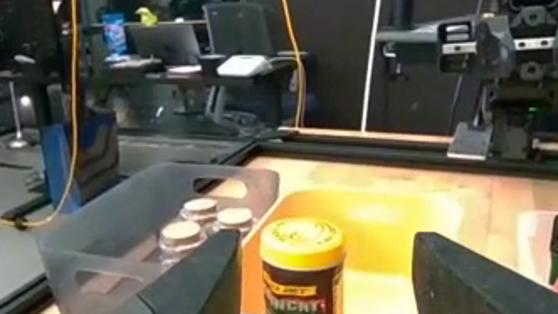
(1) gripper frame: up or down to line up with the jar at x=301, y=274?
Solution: down
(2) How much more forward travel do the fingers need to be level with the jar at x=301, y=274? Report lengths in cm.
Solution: 16.5
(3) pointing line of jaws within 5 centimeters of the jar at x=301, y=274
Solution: No
